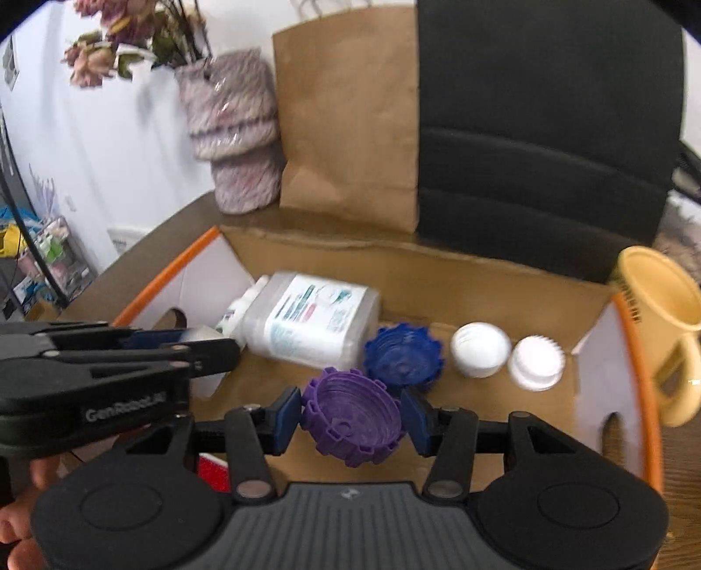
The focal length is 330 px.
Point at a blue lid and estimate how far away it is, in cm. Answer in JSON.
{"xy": [402, 357], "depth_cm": 21.1}
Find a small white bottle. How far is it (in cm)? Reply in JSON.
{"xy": [312, 321], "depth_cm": 21.2}
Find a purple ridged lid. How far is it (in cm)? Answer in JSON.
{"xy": [351, 418], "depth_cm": 13.5}
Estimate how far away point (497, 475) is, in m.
0.17
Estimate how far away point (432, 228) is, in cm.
33.0
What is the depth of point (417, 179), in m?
0.32
